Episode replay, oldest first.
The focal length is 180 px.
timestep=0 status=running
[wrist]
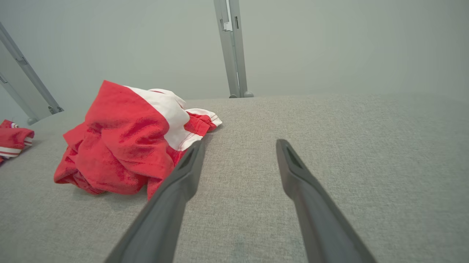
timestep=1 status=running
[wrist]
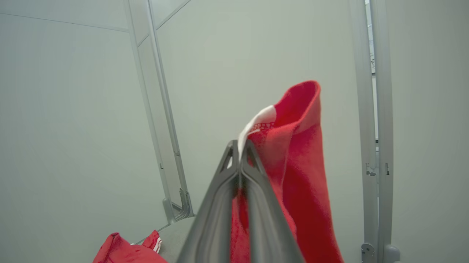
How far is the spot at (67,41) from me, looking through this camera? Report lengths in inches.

Its depth is about 27.3 in.

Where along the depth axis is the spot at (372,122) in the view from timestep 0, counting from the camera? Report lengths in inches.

It's about 10.5 in away.

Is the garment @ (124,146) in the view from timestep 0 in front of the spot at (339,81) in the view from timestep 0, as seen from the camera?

yes

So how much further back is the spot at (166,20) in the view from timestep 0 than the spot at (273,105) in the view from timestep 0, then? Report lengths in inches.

The spot at (166,20) in the view from timestep 0 is farther by 9.4 in.

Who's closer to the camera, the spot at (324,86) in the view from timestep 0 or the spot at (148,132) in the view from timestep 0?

The spot at (148,132) in the view from timestep 0 is closer.

